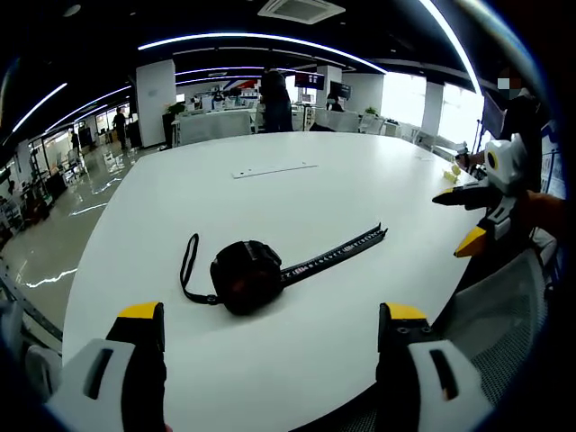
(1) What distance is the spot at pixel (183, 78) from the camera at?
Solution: 4.344 m.
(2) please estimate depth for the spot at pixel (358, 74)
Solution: 4.537 m.
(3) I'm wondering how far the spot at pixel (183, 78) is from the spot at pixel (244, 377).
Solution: 7.117 m.
